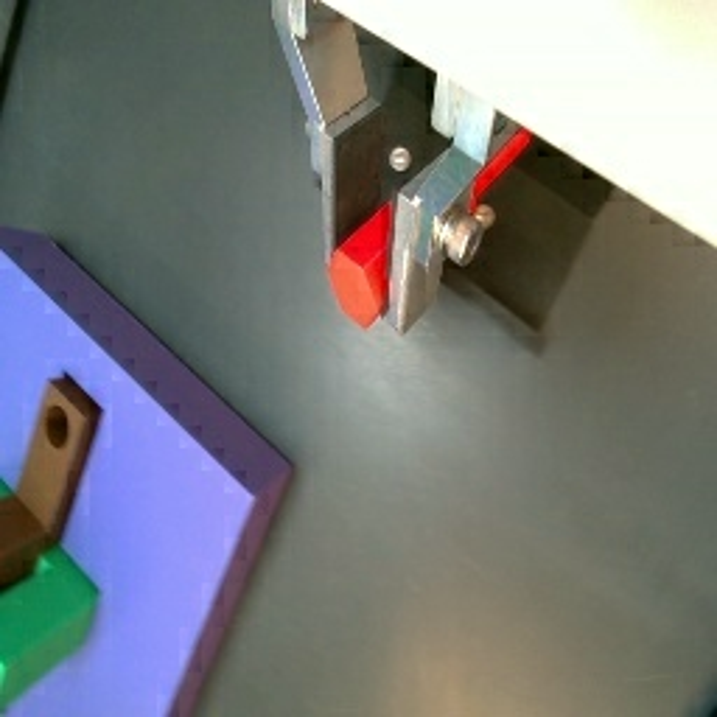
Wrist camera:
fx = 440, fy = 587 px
Which would the camera see as farther away: the peg located at (368, 270) or point (424, 673)?
Options: point (424, 673) | the peg located at (368, 270)

point (424, 673)

Need to know the nearer one: point (289, 359) or point (359, 284).
Options: point (359, 284) | point (289, 359)

point (359, 284)

How far does point (670, 371) lie from the point of view of this shot?
Options: 0.136 m | 0.345 m | 0.217 m

0.217 m

I'd like the distance from the camera to point (457, 211).
Options: 0.239 m | 0.116 m

0.116 m

distance camera point (214, 37)
Options: 0.095 m | 0.056 m | 0.163 m | 0.277 m

0.277 m

How far is point (637, 247) from me, looking through this camera?
Options: 0.155 m | 0.218 m

0.218 m

